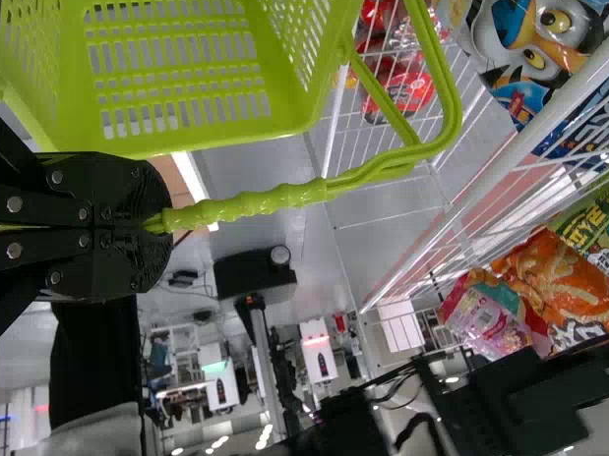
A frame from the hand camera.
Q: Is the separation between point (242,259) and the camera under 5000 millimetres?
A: yes
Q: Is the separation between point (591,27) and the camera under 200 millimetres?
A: no
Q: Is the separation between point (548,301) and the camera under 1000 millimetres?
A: yes
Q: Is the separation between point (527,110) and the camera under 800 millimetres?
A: yes
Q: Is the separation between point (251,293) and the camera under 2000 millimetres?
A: no
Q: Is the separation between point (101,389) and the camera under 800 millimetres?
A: no
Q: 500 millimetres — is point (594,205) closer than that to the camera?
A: yes
